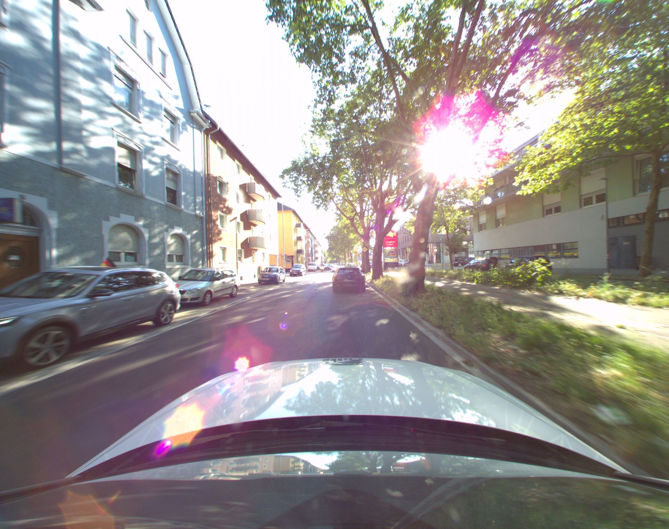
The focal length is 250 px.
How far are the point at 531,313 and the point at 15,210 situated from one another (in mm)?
12603

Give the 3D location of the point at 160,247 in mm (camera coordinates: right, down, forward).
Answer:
(-9436, -827, 13247)

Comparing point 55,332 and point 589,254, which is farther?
point 589,254

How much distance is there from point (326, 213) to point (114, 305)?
89.1 feet

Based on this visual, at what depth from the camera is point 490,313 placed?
5.45m

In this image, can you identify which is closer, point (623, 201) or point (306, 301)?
point (306, 301)

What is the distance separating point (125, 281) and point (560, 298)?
11.4 metres

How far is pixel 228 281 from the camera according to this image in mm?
12117

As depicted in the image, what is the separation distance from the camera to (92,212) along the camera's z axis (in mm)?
9629

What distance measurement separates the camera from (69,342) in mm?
4502

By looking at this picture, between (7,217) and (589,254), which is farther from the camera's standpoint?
(589,254)

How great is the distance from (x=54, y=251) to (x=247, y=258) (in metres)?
16.9

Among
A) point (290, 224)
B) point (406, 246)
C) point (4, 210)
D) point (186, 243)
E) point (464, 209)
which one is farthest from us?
point (406, 246)

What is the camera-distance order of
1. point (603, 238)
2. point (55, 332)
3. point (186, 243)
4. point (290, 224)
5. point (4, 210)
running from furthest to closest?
point (290, 224) > point (603, 238) > point (186, 243) > point (4, 210) > point (55, 332)

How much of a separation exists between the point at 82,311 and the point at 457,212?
3736 centimetres

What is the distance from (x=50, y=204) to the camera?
8.25 m

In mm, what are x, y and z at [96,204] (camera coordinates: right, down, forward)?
(-9512, -2264, 9793)

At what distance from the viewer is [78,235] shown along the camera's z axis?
910 cm

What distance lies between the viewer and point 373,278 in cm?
1884

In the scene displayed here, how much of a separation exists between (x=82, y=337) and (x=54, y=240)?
614cm

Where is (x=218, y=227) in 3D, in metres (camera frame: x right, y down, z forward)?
(-9.59, -2.81, 19.82)

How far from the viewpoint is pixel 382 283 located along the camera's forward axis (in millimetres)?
14180

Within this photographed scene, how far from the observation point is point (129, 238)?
11506mm
